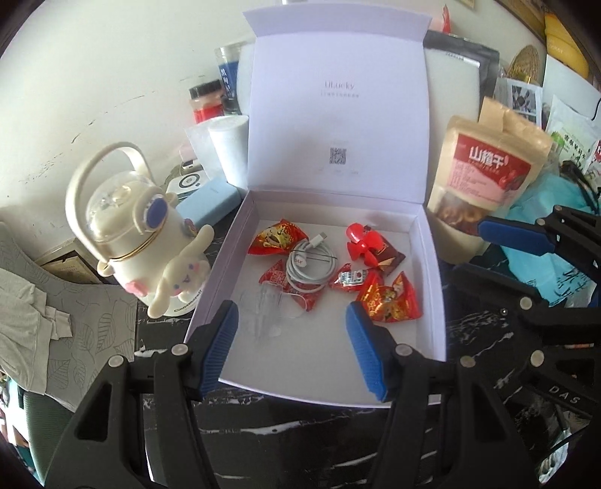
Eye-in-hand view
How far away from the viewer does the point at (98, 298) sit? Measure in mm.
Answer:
566
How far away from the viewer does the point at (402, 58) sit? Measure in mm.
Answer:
195
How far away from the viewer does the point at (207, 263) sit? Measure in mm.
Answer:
219
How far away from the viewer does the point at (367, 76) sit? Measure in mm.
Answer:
215
